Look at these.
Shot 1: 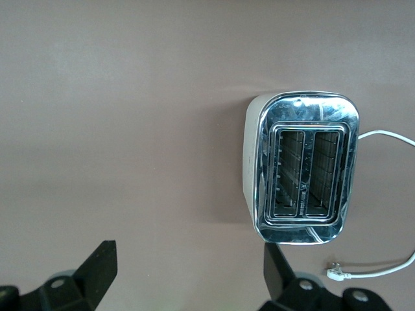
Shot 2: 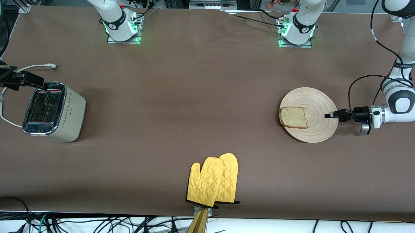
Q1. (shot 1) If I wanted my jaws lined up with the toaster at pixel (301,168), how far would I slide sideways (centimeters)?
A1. 15.4 centimetres right

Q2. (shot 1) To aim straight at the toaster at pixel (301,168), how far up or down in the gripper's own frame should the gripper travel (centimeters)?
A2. 1.6 centimetres up

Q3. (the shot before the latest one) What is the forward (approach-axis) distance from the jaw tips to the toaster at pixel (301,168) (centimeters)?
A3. approx. 22.2 centimetres

